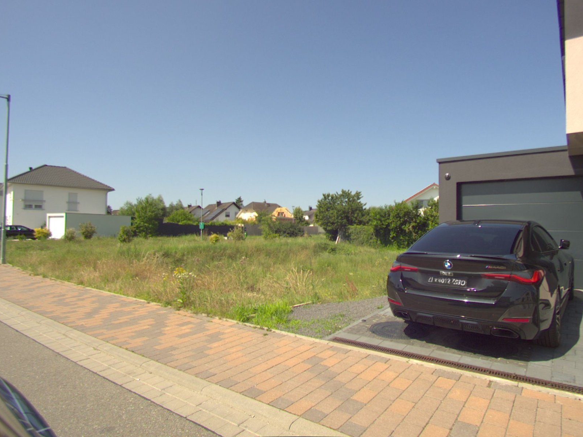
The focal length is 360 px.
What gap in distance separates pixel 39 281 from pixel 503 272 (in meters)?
10.9

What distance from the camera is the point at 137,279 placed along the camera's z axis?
9.84 meters

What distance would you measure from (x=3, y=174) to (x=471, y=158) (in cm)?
1648

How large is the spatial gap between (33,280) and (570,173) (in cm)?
1305

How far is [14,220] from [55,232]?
20.1 ft

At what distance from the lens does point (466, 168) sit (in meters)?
8.07

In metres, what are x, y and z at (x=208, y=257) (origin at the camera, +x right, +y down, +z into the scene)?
(-4.93, 2.26, 21.87)

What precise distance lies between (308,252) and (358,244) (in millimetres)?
13609

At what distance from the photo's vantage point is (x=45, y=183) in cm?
4028

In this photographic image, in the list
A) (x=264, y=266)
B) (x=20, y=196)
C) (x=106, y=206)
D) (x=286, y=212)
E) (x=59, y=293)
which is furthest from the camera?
(x=286, y=212)

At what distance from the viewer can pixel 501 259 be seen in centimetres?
355

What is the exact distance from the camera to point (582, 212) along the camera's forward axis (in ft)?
22.8

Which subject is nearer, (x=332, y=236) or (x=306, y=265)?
(x=306, y=265)

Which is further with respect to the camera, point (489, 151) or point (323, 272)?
point (323, 272)

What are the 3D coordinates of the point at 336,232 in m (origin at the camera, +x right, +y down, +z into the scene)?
(6.14, 1.81, 48.40)

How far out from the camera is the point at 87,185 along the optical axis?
4376 centimetres

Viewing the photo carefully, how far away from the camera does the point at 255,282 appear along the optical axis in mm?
17864

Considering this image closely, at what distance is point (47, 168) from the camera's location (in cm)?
4470

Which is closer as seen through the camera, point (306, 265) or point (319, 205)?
point (306, 265)

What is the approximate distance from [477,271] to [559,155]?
5.05 m

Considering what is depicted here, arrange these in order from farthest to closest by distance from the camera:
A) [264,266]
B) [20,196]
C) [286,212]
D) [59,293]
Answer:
[286,212]
[20,196]
[264,266]
[59,293]

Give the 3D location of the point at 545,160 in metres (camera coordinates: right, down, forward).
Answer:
(5.15, -1.15, 7.19)

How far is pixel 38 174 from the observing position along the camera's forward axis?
138 feet
